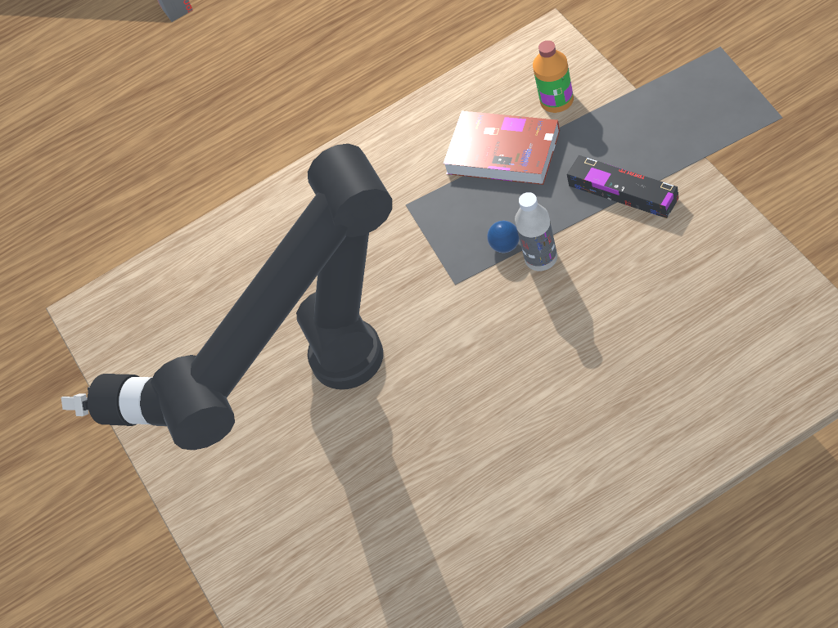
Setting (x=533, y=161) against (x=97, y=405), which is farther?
(x=533, y=161)

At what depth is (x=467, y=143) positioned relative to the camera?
2.85m

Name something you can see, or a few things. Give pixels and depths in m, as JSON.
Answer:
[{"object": "bottle", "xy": [535, 233], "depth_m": 2.609}]

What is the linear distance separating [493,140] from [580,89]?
0.680 feet

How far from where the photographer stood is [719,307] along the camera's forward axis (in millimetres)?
2585

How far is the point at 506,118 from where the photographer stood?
2862mm

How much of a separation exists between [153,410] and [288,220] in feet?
2.15

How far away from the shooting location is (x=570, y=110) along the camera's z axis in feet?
9.47

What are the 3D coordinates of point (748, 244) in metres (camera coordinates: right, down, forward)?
(0.561, -0.119, 2.643)

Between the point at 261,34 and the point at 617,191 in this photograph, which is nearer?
the point at 617,191

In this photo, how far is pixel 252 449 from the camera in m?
2.62

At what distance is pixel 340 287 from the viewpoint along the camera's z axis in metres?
2.47

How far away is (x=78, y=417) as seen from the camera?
3601 mm

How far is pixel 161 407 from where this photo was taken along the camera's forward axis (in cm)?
231.1

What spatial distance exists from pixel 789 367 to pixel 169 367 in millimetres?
984

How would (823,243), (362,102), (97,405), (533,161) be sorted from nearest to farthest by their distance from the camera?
1. (97,405)
2. (533,161)
3. (823,243)
4. (362,102)

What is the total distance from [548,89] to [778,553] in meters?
1.03

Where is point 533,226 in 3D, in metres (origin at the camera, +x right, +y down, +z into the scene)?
(0.191, -0.147, 2.598)
